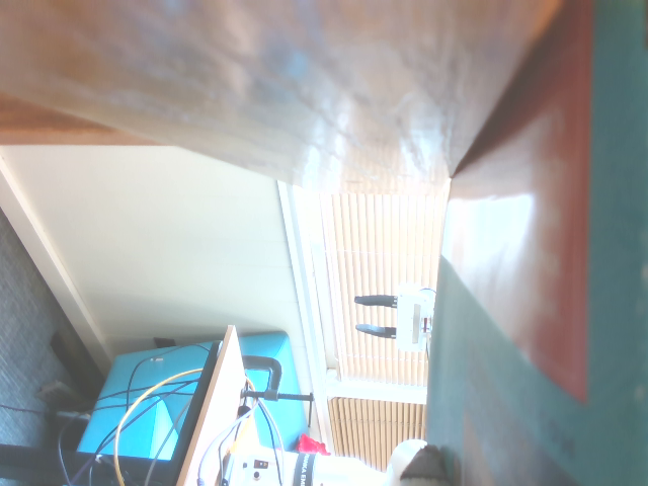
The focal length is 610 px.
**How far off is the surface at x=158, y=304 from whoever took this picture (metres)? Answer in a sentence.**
The range from the camera to the surface at x=158, y=304 is 2.69m.

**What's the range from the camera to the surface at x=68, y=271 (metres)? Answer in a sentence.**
The estimated depth of the surface at x=68, y=271 from the camera is 2.55m.

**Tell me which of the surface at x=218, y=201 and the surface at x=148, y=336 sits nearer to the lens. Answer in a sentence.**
Out of the surface at x=218, y=201 and the surface at x=148, y=336, closest to the camera is the surface at x=218, y=201.

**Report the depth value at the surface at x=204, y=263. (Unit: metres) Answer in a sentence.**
The surface at x=204, y=263 appears at a camera distance of 2.50m.

